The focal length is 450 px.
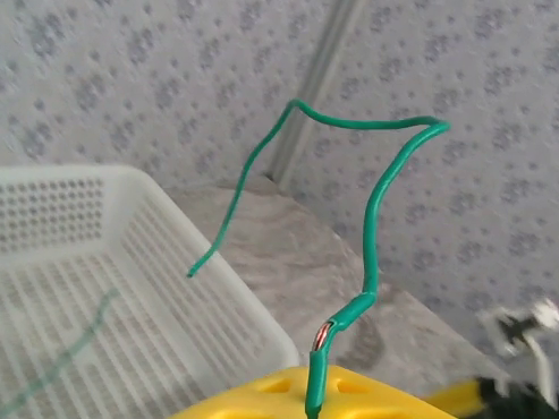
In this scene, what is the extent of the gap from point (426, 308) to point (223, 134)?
46.2 cm

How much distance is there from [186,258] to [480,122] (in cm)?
50.5

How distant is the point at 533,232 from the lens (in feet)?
2.199

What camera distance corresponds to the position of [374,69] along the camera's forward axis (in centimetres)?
79.6

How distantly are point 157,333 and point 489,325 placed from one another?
13.49 inches

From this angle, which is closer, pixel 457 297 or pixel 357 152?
pixel 457 297

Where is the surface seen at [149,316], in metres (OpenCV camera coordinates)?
(-0.148, 0.122, 0.510)

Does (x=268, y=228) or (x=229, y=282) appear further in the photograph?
(x=268, y=228)

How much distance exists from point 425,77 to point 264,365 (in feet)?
1.816

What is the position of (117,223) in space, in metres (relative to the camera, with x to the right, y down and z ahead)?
(-0.204, 0.018, 0.572)

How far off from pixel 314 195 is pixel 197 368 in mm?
528

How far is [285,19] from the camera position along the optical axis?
74.0cm

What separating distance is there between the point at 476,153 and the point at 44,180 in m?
0.616

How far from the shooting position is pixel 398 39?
0.759 meters

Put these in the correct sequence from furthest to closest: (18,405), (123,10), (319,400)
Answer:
(123,10) > (18,405) > (319,400)

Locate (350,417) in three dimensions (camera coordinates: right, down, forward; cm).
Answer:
(1.1, 3.3, 6.9)

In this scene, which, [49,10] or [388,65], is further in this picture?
[388,65]

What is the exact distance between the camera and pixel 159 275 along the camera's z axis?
526 millimetres

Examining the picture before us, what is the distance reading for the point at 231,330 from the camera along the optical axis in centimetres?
45.2

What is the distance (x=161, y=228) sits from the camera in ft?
1.737

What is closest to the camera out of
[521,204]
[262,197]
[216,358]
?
[216,358]

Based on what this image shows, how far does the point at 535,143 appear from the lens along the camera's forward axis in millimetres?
649

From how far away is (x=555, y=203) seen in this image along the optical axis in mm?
644
